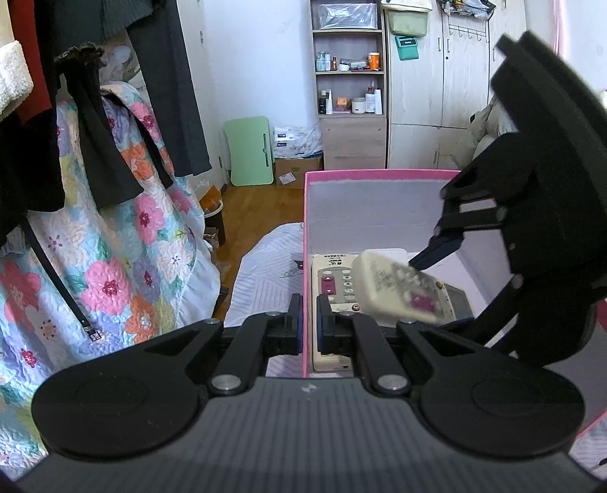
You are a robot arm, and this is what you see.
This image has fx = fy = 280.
Query: Please compute the straight-line distance between the spot at pixel (x=316, y=121) and the spot at pixel (x=422, y=215).
Options: 1.90 m | 3.86 m
Result: 1.90 m
Query: whether the spot at pixel (x=316, y=121) is farther from the viewer than the spot at pixel (x=497, y=182)
Options: No | Yes
Result: Yes
Query: Tell me how much more distant the spot at pixel (x=300, y=84) is than the spot at pixel (x=422, y=215).
Options: 1.58 m | 0.46 m | 0.85 m
Result: 1.58 m
Query: How far is the spot at pixel (x=189, y=41) from me, looking through this camera?
Options: 0.44 m | 1.48 m | 0.24 m | 0.81 m
Result: 1.48 m
Query: Work out how far the spot at pixel (x=201, y=192) is from the camera's viewpoint.
Options: 1.43 m | 1.01 m
Result: 1.43 m
Query: How much distance separates the camera from the spot at pixel (x=235, y=19)?
Options: 1.62 m | 1.03 m
Result: 1.62 m
Query: how far between the spot at pixel (x=201, y=192) and the spot at pixel (x=235, y=19)
Options: 0.84 m | 1.39 m | 2.31 m
Result: 1.39 m
